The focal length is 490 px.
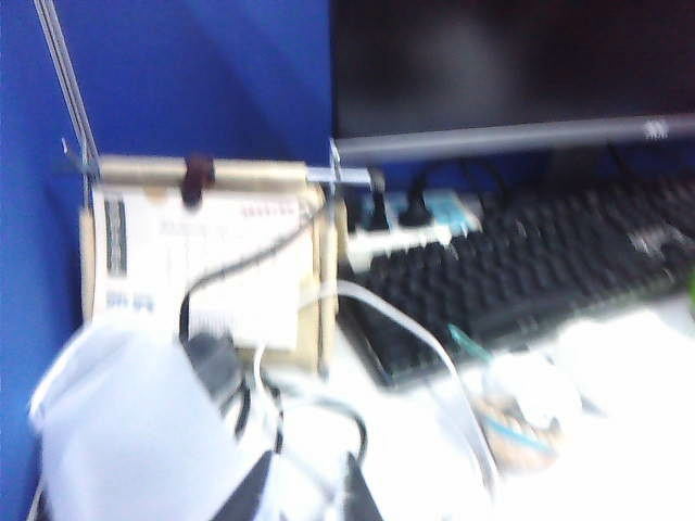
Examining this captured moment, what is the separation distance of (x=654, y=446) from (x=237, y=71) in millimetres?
492

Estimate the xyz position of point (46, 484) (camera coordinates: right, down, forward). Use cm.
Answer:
(-16.9, 12.1, 26.8)

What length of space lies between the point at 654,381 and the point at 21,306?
18.39 inches

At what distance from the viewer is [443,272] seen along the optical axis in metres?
0.443

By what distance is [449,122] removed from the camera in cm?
42.3

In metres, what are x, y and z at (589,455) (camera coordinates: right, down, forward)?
(0.158, 0.131, 0.336)

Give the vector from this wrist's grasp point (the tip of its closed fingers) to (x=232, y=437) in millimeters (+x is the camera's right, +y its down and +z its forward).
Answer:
(-59, 59, 176)

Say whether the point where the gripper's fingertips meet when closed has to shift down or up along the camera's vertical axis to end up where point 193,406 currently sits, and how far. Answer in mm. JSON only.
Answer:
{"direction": "down", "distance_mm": 47}

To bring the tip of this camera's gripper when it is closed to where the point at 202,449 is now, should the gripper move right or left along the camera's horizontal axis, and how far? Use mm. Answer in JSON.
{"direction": "left", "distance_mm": 74}

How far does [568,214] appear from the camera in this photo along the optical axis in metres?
0.514

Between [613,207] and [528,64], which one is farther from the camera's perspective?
[613,207]

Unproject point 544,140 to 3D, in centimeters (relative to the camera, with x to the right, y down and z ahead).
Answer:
(17.1, -11.1, 45.1)

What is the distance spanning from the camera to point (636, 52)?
429 mm

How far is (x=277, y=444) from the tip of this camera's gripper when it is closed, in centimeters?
26.3

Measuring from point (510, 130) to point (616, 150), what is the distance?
284 mm

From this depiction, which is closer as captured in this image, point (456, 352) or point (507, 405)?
point (507, 405)

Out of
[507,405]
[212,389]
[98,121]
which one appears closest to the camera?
[507,405]

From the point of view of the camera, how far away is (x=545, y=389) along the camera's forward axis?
0.308 meters

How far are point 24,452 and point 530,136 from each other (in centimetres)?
45.3

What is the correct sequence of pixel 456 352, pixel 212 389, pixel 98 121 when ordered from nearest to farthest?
pixel 212 389, pixel 456 352, pixel 98 121

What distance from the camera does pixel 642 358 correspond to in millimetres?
412

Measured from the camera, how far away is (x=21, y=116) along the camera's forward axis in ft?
1.197

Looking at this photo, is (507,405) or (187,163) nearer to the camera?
(507,405)

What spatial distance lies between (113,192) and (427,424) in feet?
0.950

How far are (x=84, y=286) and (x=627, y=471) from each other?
41.1 cm

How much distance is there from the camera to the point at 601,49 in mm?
420

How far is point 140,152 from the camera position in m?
0.532
